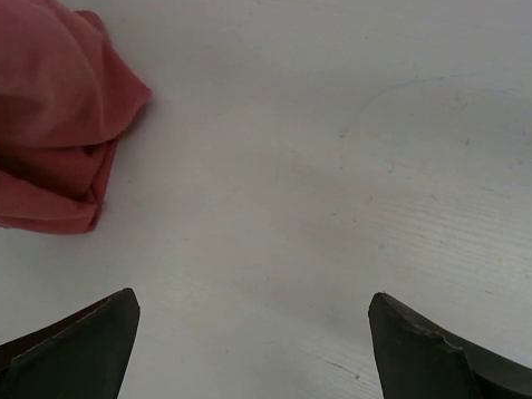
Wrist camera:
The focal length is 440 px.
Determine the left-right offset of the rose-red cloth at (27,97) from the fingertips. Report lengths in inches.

5.6 inches left

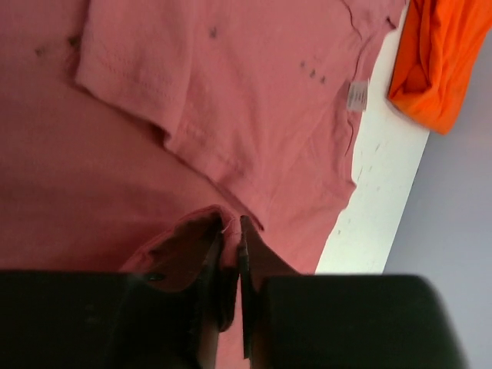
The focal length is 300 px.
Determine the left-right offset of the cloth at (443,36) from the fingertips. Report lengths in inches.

8.2 inches right

